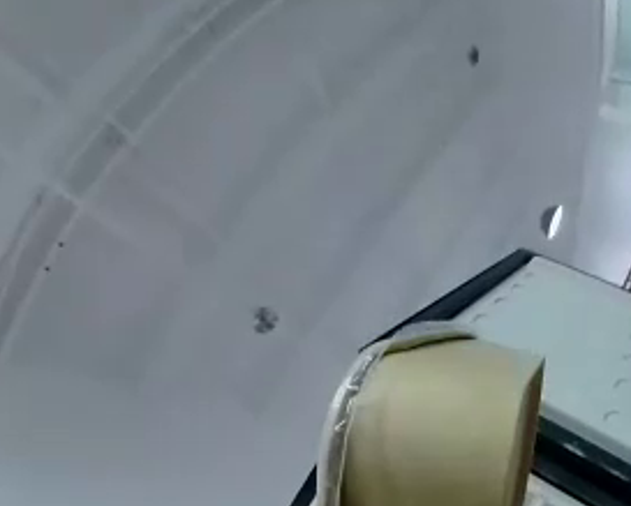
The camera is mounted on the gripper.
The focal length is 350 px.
Operator: Can you tell if pixel (364, 197) is closer to the camera than the container at (428, 463)?
Robot: No
Operator: How far are the container at (428, 463) and pixel (266, 51) from each other in feet? A rough figure will do.
Robot: About 9ft
Operator: distance from pixel (364, 197) to pixel (324, 56) in feet? A rough figure will do.
Robot: About 4ft
Operator: am i right that pixel (266, 51) is further from camera than pixel (405, 142)
Robot: No
Operator: Estimate the camera's range to pixel (327, 135). (Unit: feet) A rough figure will do.
Robot: About 10ft
Operator: Is pixel (248, 98) nearer to the point the photo was taken from than pixel (107, 139)?
Robot: No
